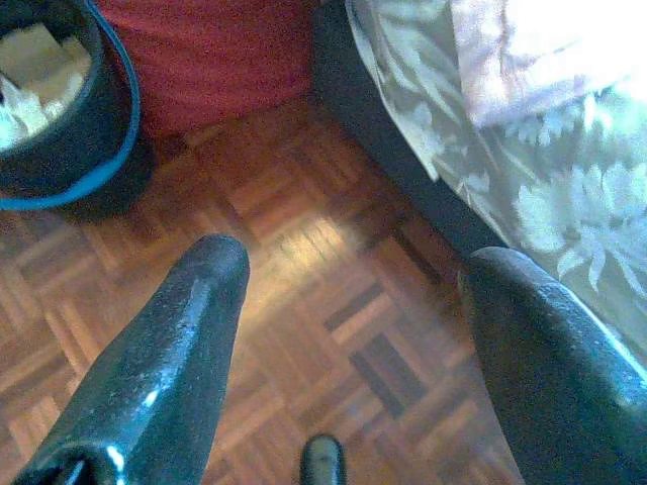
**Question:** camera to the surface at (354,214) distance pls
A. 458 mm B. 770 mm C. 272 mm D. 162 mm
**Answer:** B. 770 mm

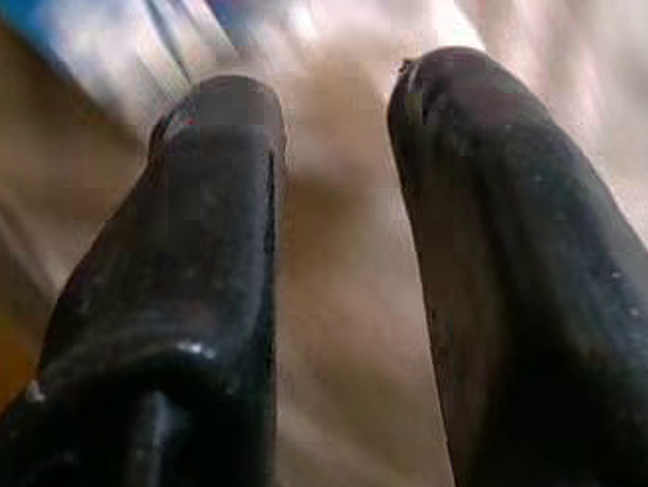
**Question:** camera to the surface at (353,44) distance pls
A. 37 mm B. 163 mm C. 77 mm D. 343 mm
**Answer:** B. 163 mm

